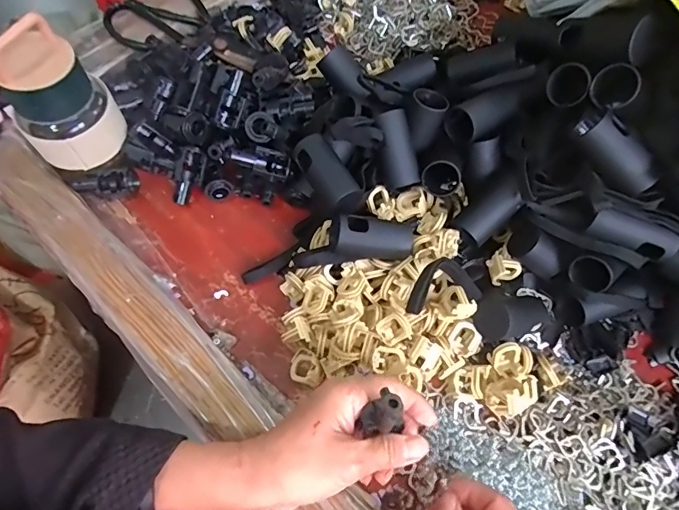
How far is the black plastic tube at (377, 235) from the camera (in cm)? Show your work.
Opposite edges: (331, 236), (414, 239)
Actual size: about 6.5 cm
Size in the image = sqrt((414 - 331)^2 + (239 - 236)^2) = 83 px
Focal length: about 440 px
Depth = focal length * actual size / size in the image = 440 * 6.5 / 83 = 34.5 cm
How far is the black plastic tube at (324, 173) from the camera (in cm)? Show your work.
Opposite edges: (301, 139), (351, 212)
Actual size: about 7.1 cm
Size in the image = sqrt((351 - 301)^2 + (212 - 139)^2) = 88 px
Depth = focal length * actual size / size in the image = 440 * 7.1 / 88 = 35.5 cm
